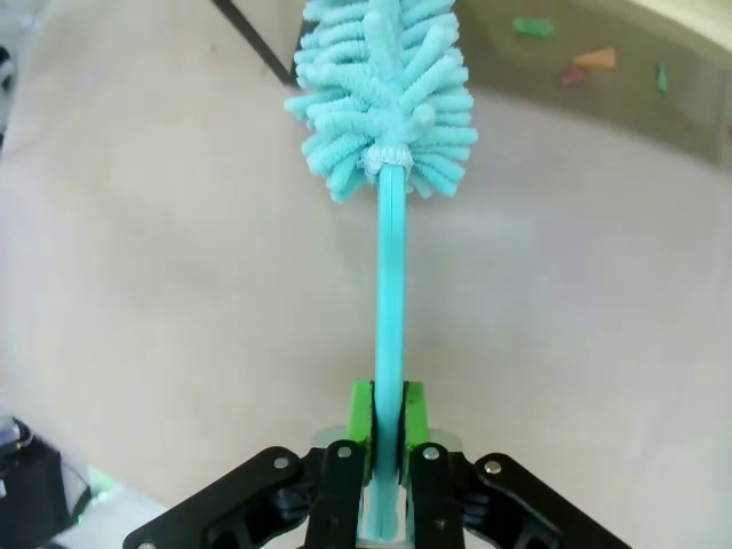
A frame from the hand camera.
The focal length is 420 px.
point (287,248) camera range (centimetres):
30.4
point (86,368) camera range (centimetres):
38.4
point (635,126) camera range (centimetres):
22.6
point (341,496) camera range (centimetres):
8.6
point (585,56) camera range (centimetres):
23.3
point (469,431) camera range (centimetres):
27.4
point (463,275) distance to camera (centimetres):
26.9
